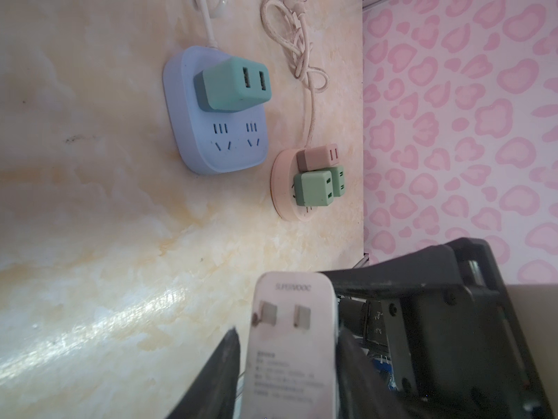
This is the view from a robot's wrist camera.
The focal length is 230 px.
Does the free sockets at pixel x=220, y=129 appear deeper in the image than the table at pixel x=69, y=254?
Yes.
Does the prongs at pixel x=302, y=316 appear deeper in the image than the teal plug at pixel x=233, y=85?
No.
Does the blue-grey power strip at pixel x=236, y=152 appear deeper in the image than pixel x=521, y=395?
Yes.
Does pixel x=218, y=190 appear deeper in the image than the white plug at pixel x=291, y=344?
Yes.
Does pixel x=341, y=213 appear deeper in the image than pixel x=474, y=311?
Yes.
